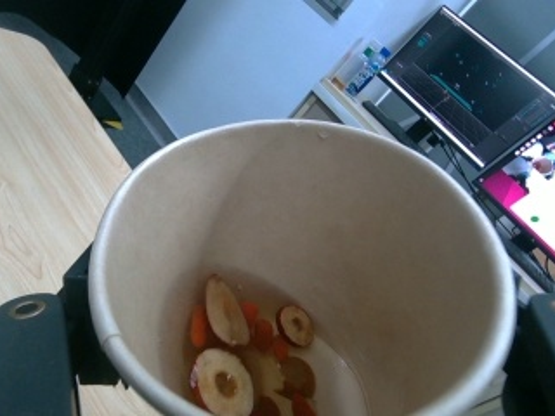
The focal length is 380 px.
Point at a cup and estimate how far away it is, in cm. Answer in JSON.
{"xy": [293, 205], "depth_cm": 12.3}
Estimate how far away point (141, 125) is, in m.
1.825
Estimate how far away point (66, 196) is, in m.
0.414
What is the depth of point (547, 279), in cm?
131.6
